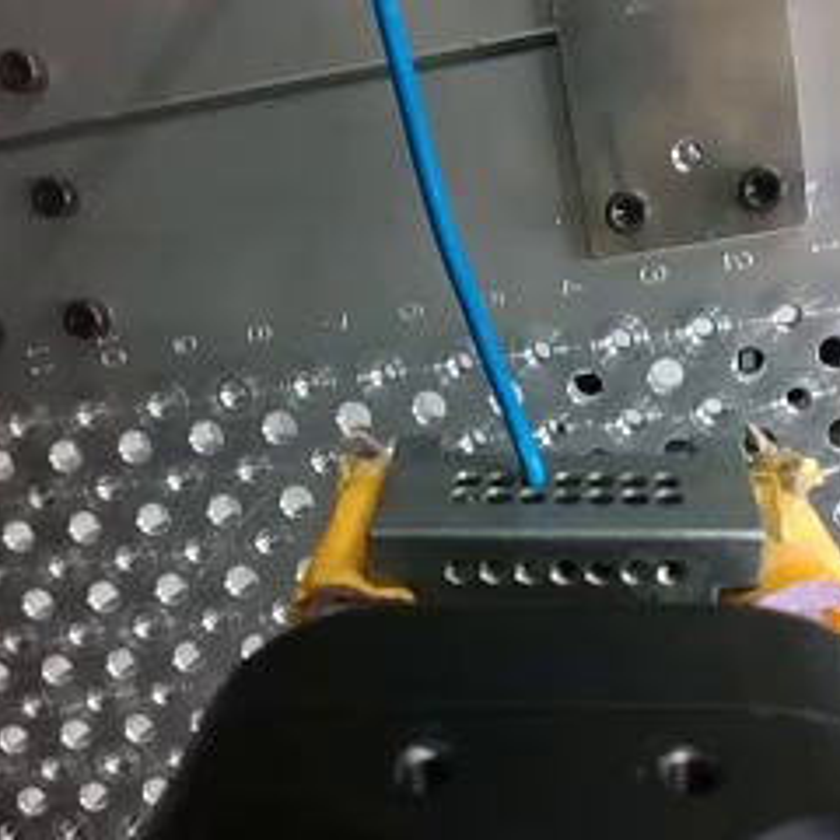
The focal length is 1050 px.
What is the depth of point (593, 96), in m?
0.247
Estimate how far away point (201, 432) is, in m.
0.276
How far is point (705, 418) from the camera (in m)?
0.263
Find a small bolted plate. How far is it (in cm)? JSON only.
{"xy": [684, 113], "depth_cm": 24.5}
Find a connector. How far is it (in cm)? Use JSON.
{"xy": [561, 558], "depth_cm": 11.1}
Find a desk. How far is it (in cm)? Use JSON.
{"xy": [89, 579], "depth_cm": 29.0}
